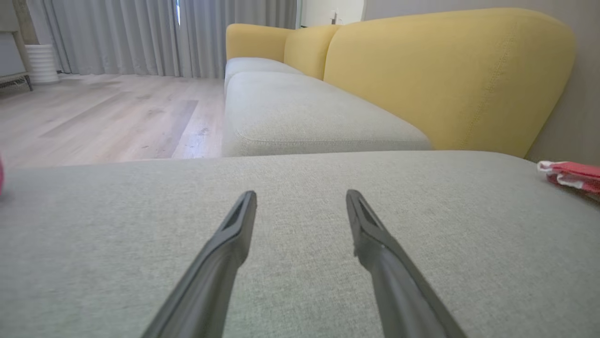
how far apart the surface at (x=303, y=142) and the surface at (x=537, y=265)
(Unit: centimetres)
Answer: 41.9 centimetres
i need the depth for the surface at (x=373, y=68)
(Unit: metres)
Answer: 0.968 metres
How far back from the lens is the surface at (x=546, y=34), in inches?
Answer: 19.6 inches
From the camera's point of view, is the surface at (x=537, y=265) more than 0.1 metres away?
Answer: yes
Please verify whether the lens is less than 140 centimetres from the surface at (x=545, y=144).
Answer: yes
